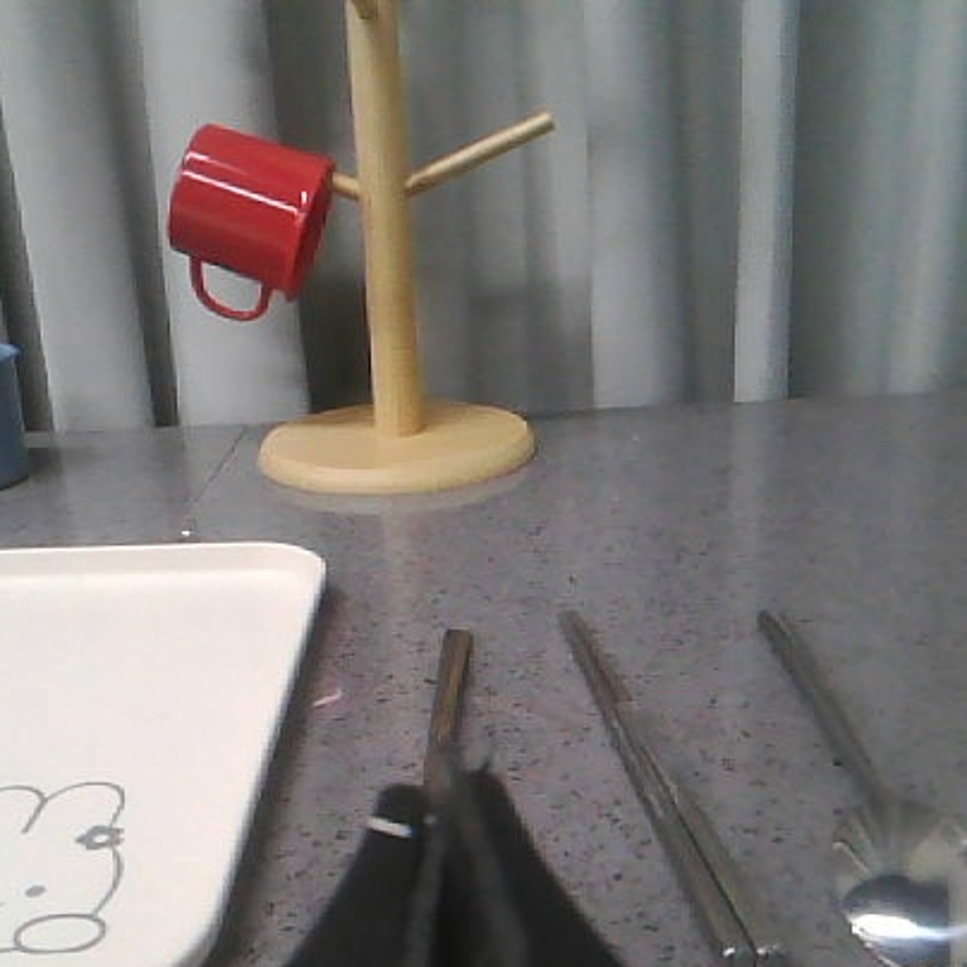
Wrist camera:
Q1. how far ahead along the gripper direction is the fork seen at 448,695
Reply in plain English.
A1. 231mm ahead.

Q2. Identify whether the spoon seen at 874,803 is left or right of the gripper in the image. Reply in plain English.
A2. Confirmed: right.

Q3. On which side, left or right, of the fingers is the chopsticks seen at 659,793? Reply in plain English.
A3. Right for the chopsticks seen at 659,793.

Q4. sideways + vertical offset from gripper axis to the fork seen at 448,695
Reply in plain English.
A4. Move the gripper 3mm to the right and 102mm down.

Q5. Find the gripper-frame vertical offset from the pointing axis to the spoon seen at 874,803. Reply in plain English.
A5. It's 98mm down in the gripper's frame.

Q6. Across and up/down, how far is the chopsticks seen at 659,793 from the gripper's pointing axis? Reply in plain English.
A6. Move 57mm to the right and 97mm down.

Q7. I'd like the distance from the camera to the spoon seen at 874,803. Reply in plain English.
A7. Maybe 305mm.

